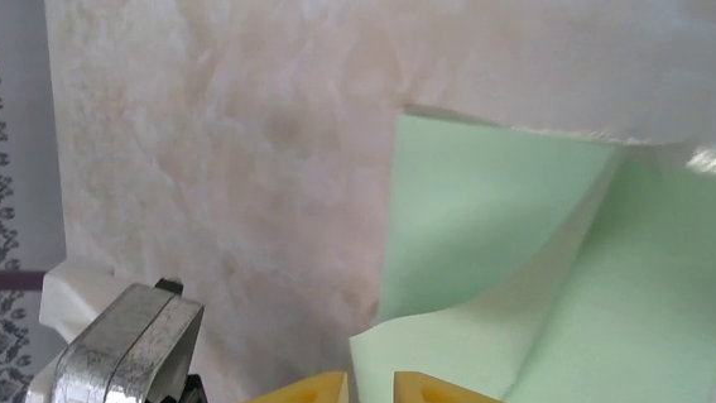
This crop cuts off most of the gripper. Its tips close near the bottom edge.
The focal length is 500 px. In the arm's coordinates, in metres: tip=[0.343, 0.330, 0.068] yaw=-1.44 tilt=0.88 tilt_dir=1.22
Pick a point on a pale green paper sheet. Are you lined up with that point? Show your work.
Pale green paper sheet: at (623, 365)
Going straight down, the gripper lands at: (527, 326)
Gap right in the image ≈ 0.025 m
Gap up in the image ≈ -0.004 m
Image right, in the arm's axes = (cos(yaw), sin(yaw)) = (cos(-1.44), sin(-1.44)) = (0.130, -0.991)
Image up, in the arm's axes = (-sin(yaw), cos(yaw)) = (0.991, 0.130)
Move = gap right × image right + gap up × image up = 0.025 × (0.130, -0.991) + (-0.004) × (0.991, 0.130) = (-0.001, -0.025) m
Goal = tip + move = (0.343, 0.330) + (-0.001, -0.025) = (0.342, 0.305) m
Length of the move = √((-0.001)² + (-0.025)²) = 0.025 m
Lined up (within 0.02 m)? 0.025 ≥ 0.02, so no
